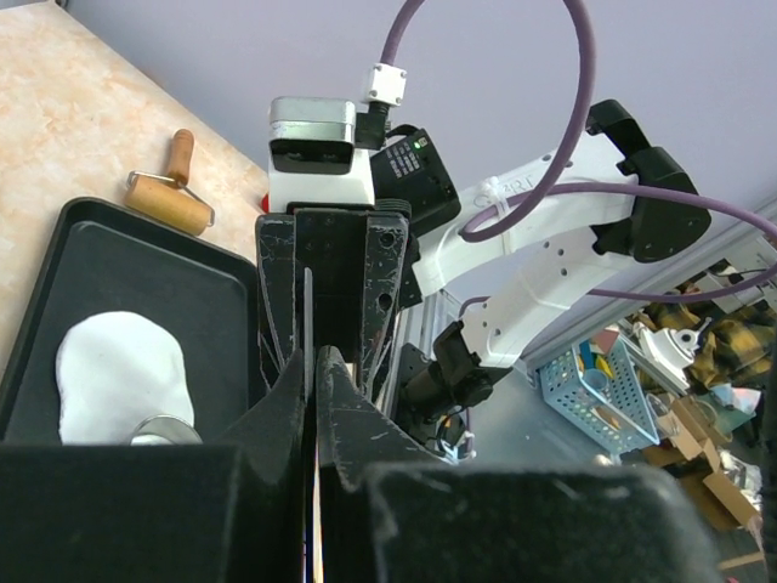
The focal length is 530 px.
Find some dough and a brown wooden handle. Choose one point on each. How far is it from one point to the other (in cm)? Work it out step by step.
Dough: pixel (119, 352), depth ≈ 48.1 cm
Brown wooden handle: pixel (180, 160), depth ≈ 68.5 cm
Offset in the image plane ≈ 22.7 cm
Depth offset = 68.5 - 48.1 = 20.4 cm
Distance = √(offset in the image plane² + depth offset²) = √(22.7² + 20.4²) = 30.5 cm
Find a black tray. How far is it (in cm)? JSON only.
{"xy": [123, 264], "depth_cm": 56.0}
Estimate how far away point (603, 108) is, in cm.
42.3
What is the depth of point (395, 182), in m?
0.357
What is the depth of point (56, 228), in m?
0.509
